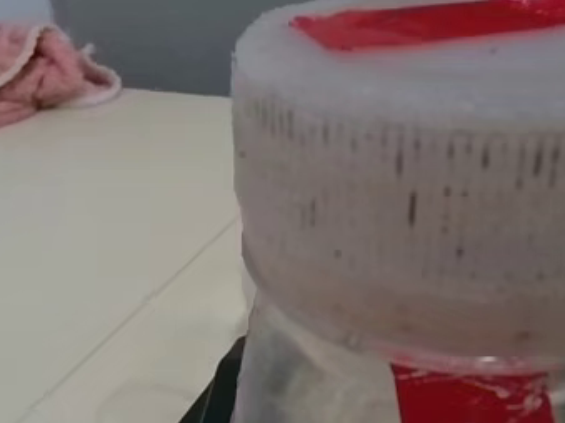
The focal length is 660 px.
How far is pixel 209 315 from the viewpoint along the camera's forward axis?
0.360m

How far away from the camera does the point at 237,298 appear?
372mm

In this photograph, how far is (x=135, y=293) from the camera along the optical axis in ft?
1.270

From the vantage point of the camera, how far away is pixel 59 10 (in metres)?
0.867

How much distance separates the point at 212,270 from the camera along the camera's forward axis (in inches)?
15.90

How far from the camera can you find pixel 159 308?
372mm

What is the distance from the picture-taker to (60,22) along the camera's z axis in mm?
873

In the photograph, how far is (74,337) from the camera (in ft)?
1.165
